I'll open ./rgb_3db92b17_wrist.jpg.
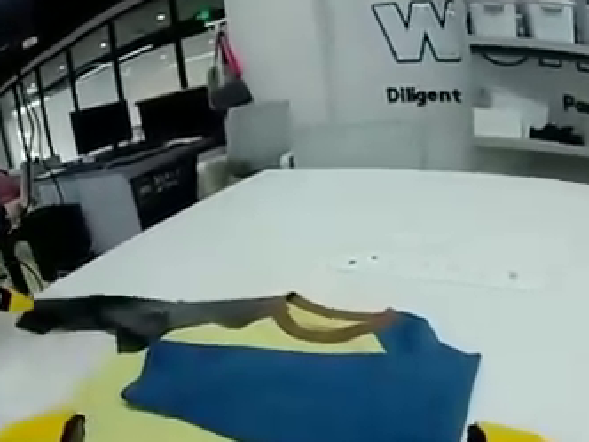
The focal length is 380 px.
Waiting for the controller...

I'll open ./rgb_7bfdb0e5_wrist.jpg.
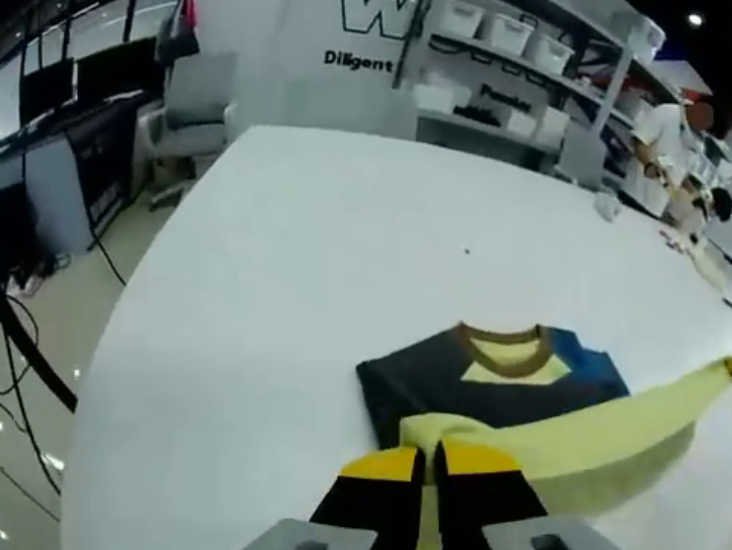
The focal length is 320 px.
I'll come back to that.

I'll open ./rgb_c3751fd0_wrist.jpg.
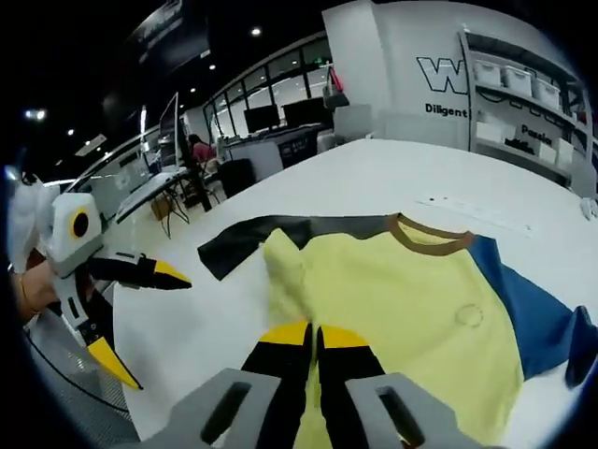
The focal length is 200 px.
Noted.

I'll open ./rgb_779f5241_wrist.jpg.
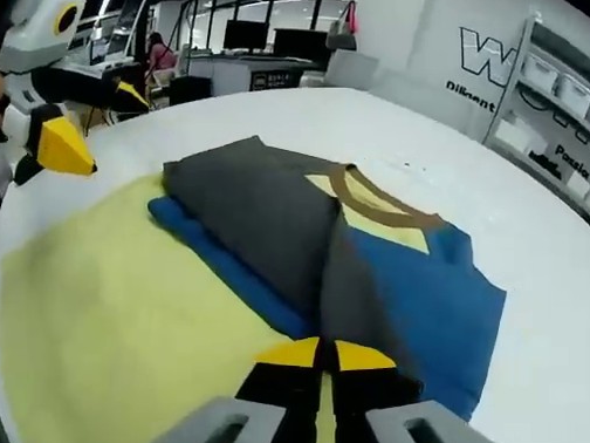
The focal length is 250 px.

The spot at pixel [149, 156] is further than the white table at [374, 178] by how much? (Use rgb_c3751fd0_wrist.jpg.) 287.6 centimeters.
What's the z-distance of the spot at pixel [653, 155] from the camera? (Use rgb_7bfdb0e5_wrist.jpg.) 100.9 centimeters.
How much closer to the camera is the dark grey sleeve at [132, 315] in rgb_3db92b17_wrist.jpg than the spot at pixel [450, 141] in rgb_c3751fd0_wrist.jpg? 28.6 centimeters.
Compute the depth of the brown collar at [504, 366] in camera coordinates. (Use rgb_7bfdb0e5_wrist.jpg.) 31.1 centimeters.
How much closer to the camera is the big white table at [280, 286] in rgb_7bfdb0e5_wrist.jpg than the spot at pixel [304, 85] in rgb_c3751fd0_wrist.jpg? 257.0 centimeters.
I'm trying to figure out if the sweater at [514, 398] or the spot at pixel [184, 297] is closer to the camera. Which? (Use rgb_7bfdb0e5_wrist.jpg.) The sweater at [514, 398].
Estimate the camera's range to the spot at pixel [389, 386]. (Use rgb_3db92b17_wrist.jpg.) 28.5 centimeters.
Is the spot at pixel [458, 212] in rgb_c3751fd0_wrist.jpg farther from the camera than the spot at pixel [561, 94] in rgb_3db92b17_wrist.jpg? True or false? False.
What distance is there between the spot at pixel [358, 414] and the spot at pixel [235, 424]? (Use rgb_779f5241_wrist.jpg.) 3.5 centimeters.
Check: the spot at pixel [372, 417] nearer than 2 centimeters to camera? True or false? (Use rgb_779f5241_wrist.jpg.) False.
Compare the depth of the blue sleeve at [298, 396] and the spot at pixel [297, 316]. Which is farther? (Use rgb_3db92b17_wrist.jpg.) The spot at pixel [297, 316].
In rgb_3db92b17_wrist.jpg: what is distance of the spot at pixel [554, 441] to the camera 19.8 centimeters.
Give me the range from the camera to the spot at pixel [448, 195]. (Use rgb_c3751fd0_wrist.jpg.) 33.4 centimeters.
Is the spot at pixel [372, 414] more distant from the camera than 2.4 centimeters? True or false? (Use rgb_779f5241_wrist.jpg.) True.
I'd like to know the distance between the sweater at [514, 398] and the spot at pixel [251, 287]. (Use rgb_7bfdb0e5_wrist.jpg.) 31.0 centimeters.
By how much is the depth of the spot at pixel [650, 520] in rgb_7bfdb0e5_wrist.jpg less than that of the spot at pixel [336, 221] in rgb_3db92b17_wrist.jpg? 53.6 centimeters.
